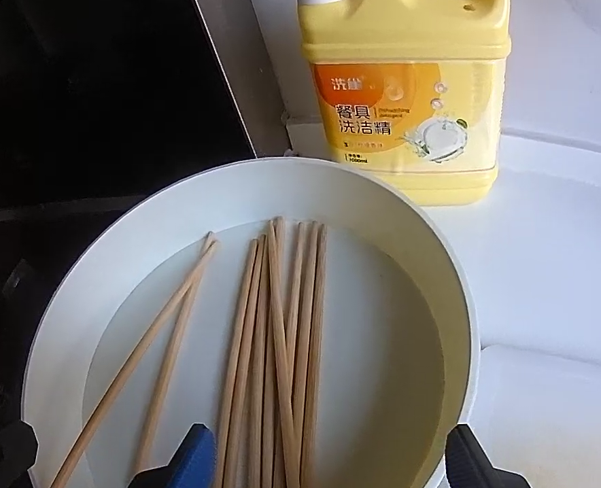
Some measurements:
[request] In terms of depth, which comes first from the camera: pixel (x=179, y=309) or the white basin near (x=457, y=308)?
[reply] Should be the white basin near (x=457, y=308).
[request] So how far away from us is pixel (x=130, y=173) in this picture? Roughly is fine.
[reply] Its depth is about 43 centimeters.
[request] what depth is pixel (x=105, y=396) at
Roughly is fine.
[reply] Approximately 22 centimeters.
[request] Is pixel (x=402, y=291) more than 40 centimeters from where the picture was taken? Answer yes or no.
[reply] no
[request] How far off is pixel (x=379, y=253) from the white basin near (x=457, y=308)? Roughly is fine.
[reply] Close to 9 centimeters.
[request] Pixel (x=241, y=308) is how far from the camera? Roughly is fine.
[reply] Somewhere near 29 centimeters.
